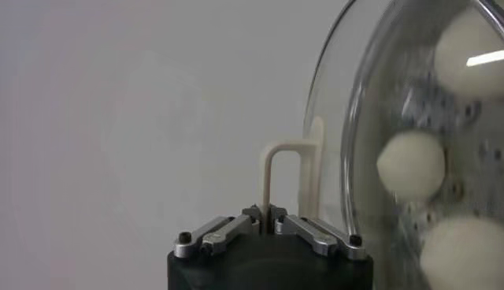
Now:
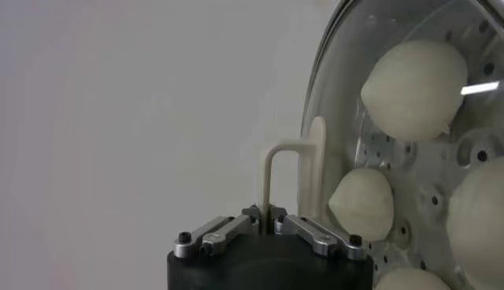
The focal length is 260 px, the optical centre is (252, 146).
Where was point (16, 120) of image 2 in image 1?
[66, 85]
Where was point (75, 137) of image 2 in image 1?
[120, 105]
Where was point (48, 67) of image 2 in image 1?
[99, 36]
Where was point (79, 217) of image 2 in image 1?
[117, 183]
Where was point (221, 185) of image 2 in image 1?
[255, 163]
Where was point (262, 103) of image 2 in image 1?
[301, 86]
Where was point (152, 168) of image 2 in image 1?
[190, 141]
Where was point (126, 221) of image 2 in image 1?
[162, 190]
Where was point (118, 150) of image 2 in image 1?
[159, 121]
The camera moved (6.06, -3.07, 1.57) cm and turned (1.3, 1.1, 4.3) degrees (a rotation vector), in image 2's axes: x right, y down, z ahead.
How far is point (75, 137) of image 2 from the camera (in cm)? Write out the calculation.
Match in image 1: (120, 105)
Lens distortion: small
Without the rotation = (120, 105) rotated by (-1.3, -1.1, -4.3) degrees = (112, 121)
Parallax in x = 112 - 75 = 37 px
Pixels from centre = 112 - 252 = -140 px
Depth = (focal length * move right - pixels from centre * move ahead) / parallax = (260 * 6.06 - (-140) * 1.57) / 37 = (1575.6 - (-219.8)) / 37 = 1795.4 / 37 = 48.5 cm
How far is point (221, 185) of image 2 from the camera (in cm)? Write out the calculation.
Match in image 1: (255, 163)
Lens distortion: small
Without the rotation = (255, 163) rotated by (-1.3, -1.1, -4.3) degrees = (252, 169)
Parallax in x = 252 - 221 = 31 px
Pixels from centre = 252 - 252 = 0 px
Depth = (focal length * move right - pixels from centre * move ahead) / parallax = (260 * 6.06 - 0 * 1.57) / 31 = (1575.6 - 0) / 31 = 1575.6 / 31 = 50.8 cm
